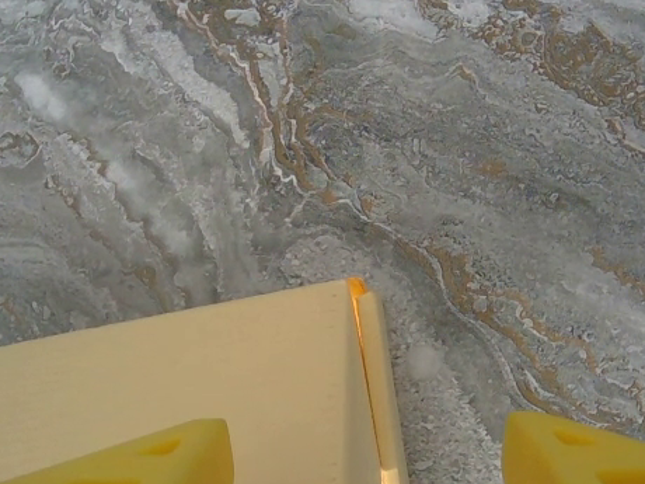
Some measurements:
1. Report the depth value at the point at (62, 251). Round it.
23 centimetres
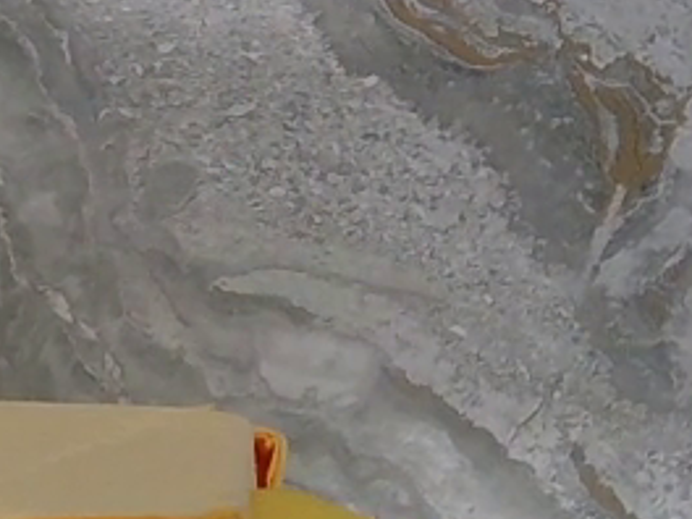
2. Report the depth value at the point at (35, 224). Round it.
22 centimetres
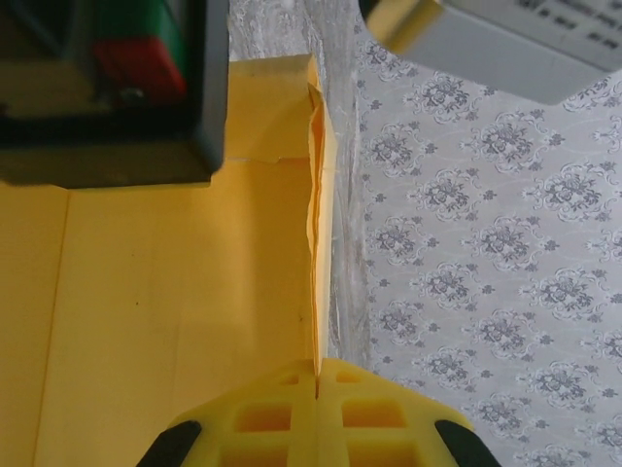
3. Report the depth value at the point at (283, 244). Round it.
12 centimetres
